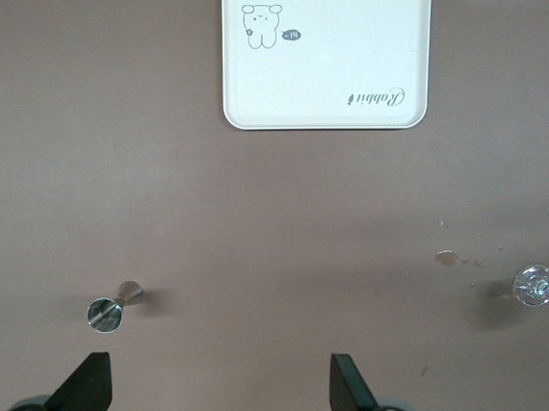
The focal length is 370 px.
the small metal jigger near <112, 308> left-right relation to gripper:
left
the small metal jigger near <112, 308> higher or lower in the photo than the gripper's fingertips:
higher
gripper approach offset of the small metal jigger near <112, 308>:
336 mm
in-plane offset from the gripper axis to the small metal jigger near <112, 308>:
left 169 mm, down 67 mm
